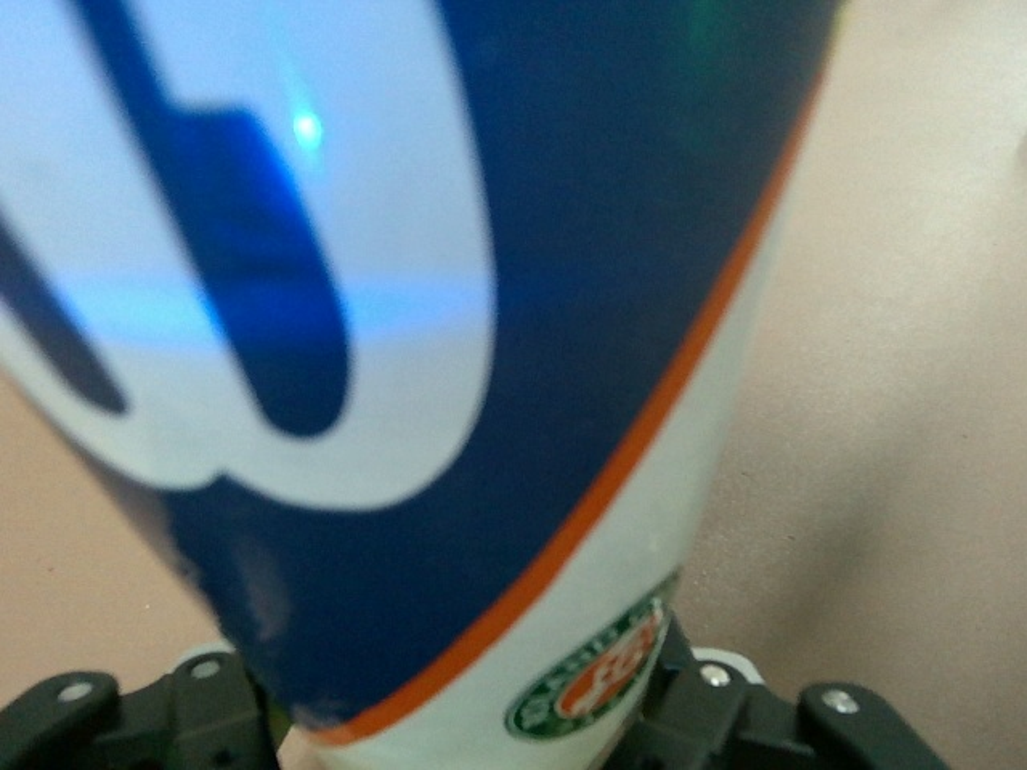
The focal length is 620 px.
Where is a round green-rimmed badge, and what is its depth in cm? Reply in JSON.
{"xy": [600, 672], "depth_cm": 8.4}
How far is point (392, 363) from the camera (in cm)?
6.7
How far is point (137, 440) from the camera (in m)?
0.082
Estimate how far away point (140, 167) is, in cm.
6.3
